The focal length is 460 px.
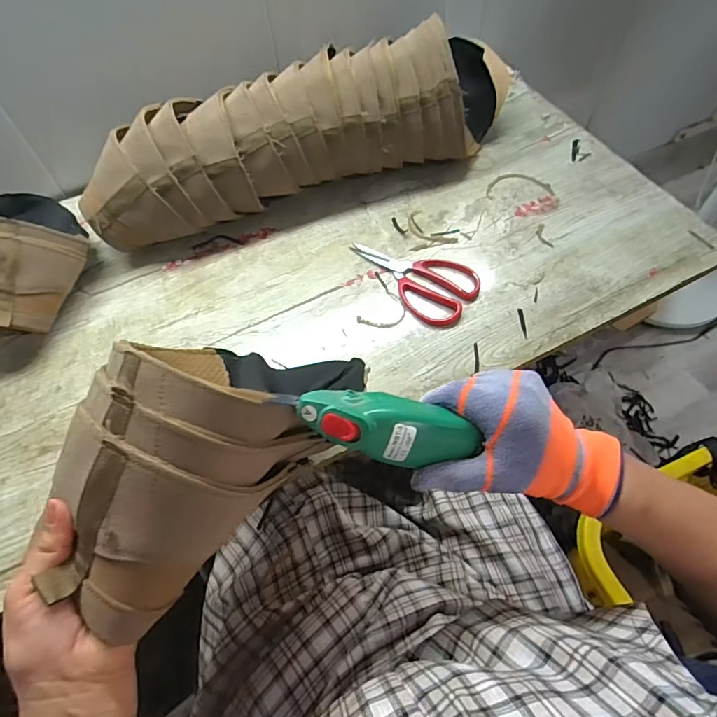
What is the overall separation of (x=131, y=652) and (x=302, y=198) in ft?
2.087

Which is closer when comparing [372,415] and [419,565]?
[372,415]

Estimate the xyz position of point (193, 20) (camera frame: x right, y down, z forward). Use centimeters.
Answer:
(-25.9, -53.1, 72.7)

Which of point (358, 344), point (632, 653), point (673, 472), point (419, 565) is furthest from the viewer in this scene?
point (673, 472)

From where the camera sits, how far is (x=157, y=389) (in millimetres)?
285

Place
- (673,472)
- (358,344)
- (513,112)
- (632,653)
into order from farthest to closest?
(513,112)
(673,472)
(358,344)
(632,653)

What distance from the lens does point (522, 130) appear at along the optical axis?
2.733ft

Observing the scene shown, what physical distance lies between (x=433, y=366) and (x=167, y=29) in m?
0.670

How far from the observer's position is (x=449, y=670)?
27.2cm

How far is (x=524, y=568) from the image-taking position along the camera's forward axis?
0.482 metres

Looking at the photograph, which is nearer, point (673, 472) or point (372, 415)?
point (372, 415)

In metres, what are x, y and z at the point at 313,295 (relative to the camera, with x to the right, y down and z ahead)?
(-0.063, -0.087, 0.643)

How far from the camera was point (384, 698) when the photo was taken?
0.264 m

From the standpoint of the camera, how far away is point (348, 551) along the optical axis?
50.7cm

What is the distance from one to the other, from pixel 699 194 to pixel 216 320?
1530 mm

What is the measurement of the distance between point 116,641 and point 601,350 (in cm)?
123.5

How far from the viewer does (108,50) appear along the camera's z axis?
0.701 metres

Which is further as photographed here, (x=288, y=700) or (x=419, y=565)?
(x=419, y=565)

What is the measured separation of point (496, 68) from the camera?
76.4 cm

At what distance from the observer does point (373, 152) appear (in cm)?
69.4

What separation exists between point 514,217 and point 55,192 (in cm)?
74.8

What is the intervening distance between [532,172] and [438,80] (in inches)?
8.69

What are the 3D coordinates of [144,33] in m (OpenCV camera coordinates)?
(-0.330, -0.501, 0.713)
